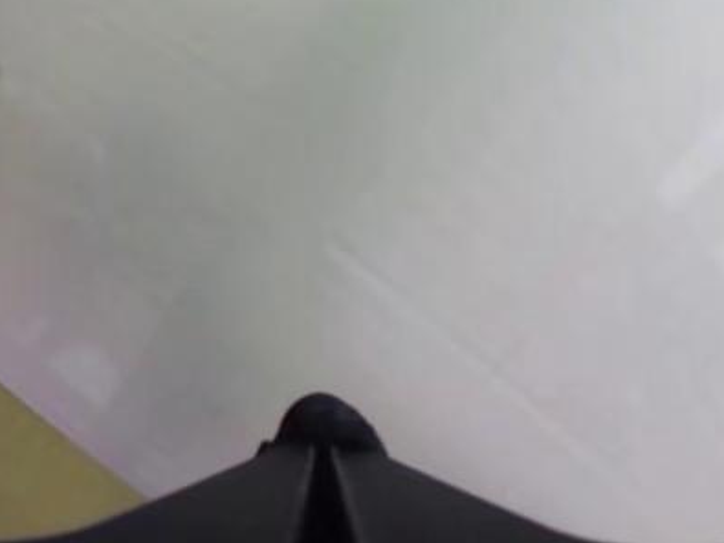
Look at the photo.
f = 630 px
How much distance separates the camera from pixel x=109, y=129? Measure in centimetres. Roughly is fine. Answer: 52 cm
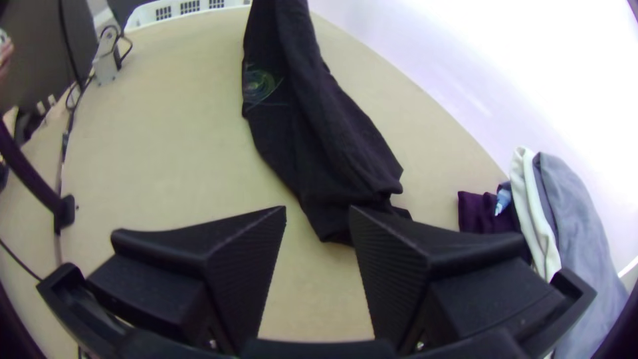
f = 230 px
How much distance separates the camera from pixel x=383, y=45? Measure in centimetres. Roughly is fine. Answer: 70 cm
